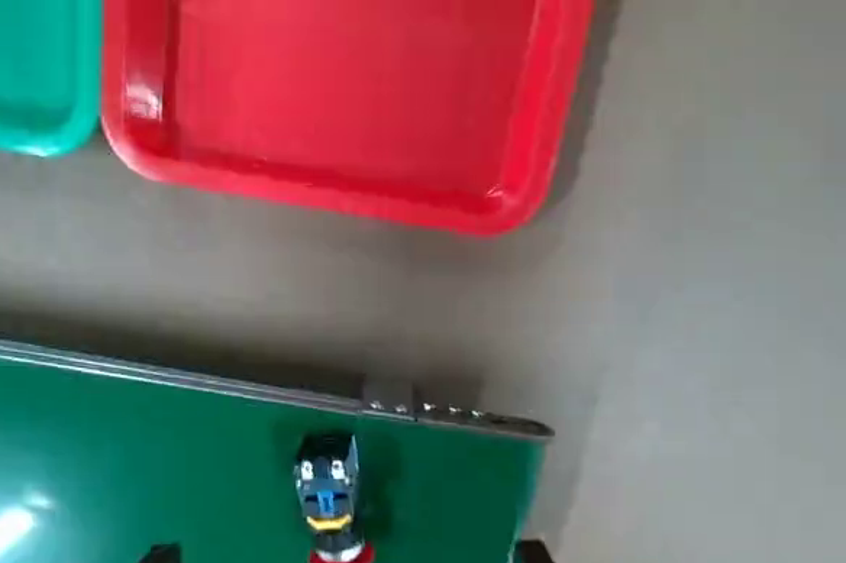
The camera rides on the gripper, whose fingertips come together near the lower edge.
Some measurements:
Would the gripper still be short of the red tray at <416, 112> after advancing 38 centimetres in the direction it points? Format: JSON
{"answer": false}

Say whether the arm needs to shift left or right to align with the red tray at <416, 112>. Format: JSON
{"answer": "right"}

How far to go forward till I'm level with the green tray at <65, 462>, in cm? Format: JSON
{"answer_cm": 17.8}

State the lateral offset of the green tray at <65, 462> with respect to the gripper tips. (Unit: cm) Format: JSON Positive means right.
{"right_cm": -18.5}

